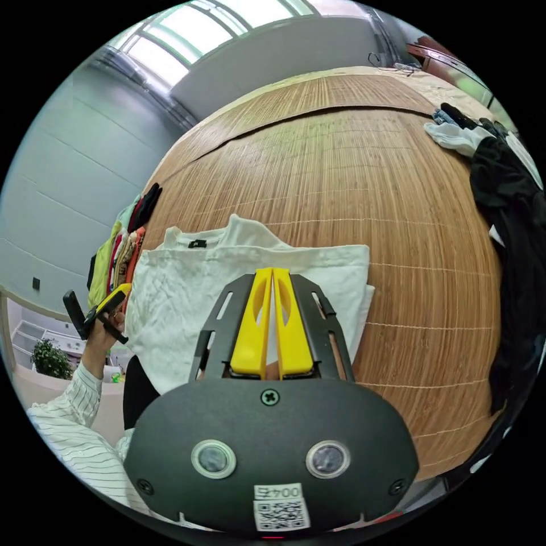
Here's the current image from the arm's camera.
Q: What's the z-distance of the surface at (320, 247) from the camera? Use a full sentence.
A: Along the camera's viewing axis, the surface at (320, 247) is 0.199 metres out.
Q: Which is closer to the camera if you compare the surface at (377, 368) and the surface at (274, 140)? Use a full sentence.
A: Comparing how far the surface at (377, 368) and the surface at (274, 140) are from the camera, the nearer is the surface at (377, 368).
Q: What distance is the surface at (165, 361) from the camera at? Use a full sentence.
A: Relative to the camera, the surface at (165, 361) sits at a depth of 0.271 metres.
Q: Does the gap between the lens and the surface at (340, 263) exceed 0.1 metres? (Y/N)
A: Y
